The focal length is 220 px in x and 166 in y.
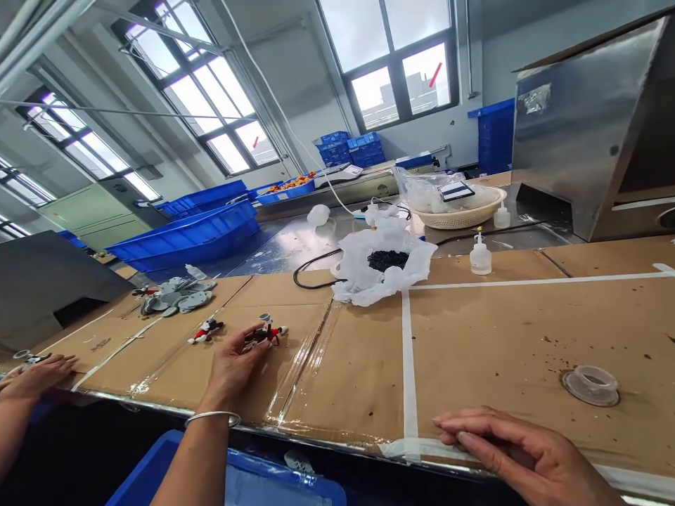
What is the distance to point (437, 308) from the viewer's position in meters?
0.383

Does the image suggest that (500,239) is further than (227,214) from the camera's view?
No

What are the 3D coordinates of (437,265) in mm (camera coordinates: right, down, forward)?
(225, 38, 486)

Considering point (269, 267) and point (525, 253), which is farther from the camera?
point (269, 267)

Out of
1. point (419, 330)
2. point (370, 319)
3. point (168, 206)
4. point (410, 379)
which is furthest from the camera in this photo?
point (168, 206)

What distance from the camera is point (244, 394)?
0.353 metres

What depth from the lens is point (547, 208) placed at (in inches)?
23.41

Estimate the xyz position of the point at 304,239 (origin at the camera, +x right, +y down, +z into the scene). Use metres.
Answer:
(-0.135, -0.073, 0.925)

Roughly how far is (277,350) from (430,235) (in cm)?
55.0

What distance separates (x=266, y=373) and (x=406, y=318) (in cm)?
26.8

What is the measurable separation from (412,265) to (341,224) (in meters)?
0.643

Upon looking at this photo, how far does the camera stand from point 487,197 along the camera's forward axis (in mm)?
574

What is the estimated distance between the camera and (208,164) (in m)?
3.438

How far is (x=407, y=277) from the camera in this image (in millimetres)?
382

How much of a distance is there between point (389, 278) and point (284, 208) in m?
1.341

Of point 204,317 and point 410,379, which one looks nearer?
point 410,379

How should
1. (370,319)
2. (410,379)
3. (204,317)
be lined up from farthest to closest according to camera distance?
(204,317) → (370,319) → (410,379)

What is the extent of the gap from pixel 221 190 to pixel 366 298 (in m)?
1.944

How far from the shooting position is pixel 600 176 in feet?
1.183

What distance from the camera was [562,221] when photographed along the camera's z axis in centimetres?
51.1

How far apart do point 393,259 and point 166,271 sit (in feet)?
3.931

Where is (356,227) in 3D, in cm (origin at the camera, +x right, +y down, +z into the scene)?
(9.2, -15.5, 102.0)

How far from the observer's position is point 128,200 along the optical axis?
1644 millimetres
